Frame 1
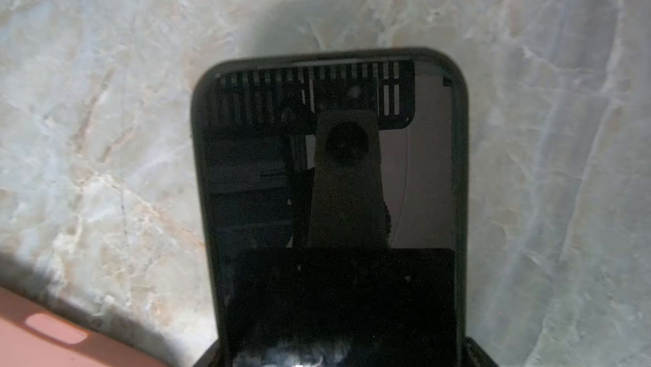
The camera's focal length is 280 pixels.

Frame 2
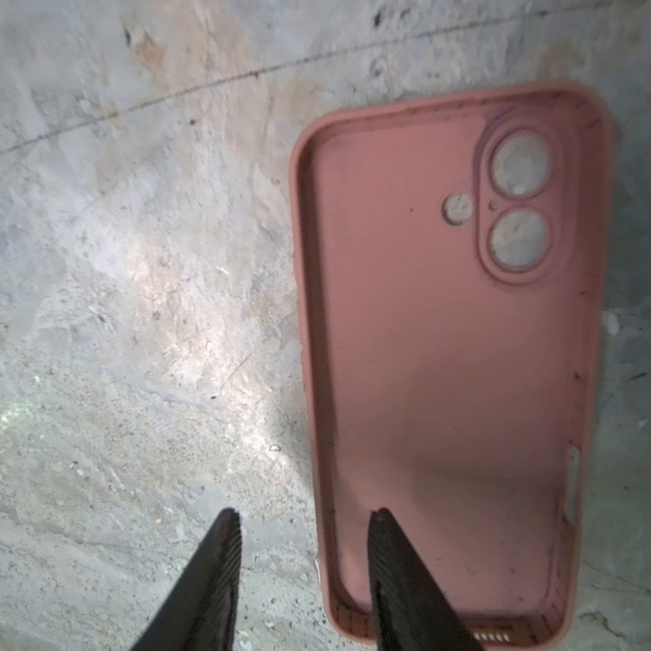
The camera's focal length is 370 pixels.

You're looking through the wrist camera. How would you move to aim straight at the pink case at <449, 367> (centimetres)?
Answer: 4.4 centimetres to the right and 2.8 centimetres up
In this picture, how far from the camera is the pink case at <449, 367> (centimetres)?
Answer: Approx. 10.7 centimetres
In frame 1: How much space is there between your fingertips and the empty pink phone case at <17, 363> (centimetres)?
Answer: Approx. 13.7 centimetres
